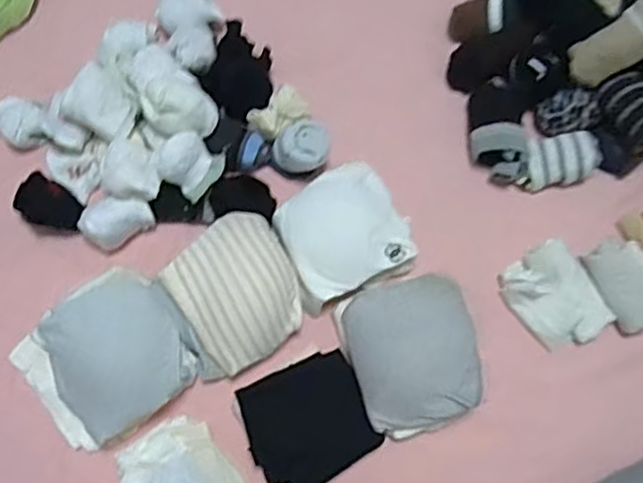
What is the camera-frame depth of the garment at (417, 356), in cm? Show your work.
Edges: (379, 282), (435, 429)
Real size parallel to the image plane ≈ 16.1 cm
Size in pixels = √((435 − 379)² + (429 − 282)²) = 157 px
Focal length ≈ 640 px
Depth = focal length × real size / size in pixels = 640 × 16.1 / 157 = 65.6 cm
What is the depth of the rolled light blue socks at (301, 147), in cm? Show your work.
Edges: (271, 147), (330, 147)
Real size parallel to the image plane ≈ 6.7 cm
Size in pixels = 330 − 271 = 59 px
Depth = focal length × real size / size in pixels = 640 × 6.7 / 59 = 72.7 cm
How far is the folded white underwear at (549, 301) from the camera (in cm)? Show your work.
Edges: (524, 253), (590, 341)
Real size parallel to the image plane ≈ 12.0 cm
Size in pixels = √((590 − 524)² + (341 − 253)²) = 110 px
Depth = focal length × real size / size in pixels = 640 × 12.0 / 110 = 69.8 cm
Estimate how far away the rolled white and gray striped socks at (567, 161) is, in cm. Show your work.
Edges: (526, 166), (602, 154)
Real size parallel to the image plane ≈ 8.9 cm
Size in pixels = √((602 − 526)² + (166 − 154)²) = 77 px
Depth = focal length × real size / size in pixels = 640 × 8.9 / 77 = 74.0 cm
